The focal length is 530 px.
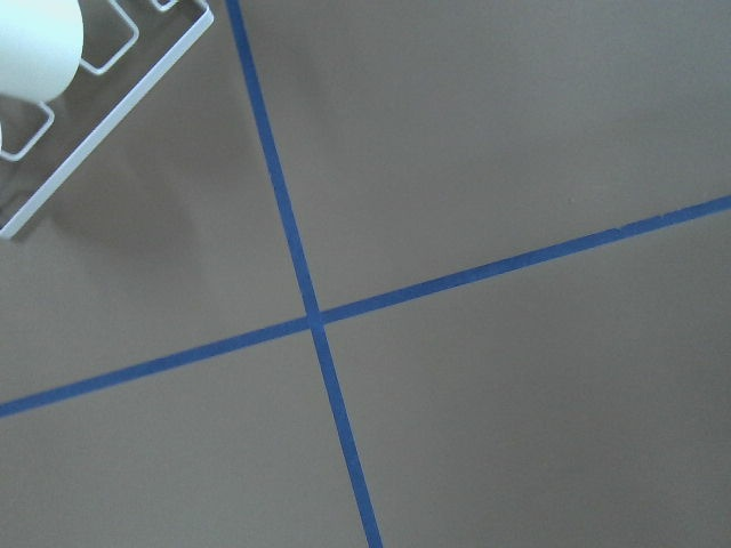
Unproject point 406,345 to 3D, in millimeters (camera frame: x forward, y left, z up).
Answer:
(388, -29, -50)

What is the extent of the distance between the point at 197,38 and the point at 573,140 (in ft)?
0.966

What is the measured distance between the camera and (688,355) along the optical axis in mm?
386

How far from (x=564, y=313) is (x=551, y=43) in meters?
0.203

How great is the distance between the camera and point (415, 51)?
40.2 centimetres

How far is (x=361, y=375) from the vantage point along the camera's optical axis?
387mm

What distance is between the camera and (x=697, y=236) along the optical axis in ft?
1.282

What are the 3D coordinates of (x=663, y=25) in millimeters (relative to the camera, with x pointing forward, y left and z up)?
(401, -225, 191)

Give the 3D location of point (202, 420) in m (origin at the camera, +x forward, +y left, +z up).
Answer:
(0.386, 0.119, -0.104)

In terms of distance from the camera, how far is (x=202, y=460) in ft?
1.262

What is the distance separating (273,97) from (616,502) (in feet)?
1.274

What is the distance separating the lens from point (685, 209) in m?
0.392

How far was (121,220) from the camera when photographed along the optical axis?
39.5 centimetres

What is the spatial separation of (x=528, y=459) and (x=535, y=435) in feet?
0.058

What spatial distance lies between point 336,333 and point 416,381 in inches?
2.67

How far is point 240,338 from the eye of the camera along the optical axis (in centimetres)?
38.9

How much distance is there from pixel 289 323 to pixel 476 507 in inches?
7.43

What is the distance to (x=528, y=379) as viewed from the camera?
386mm
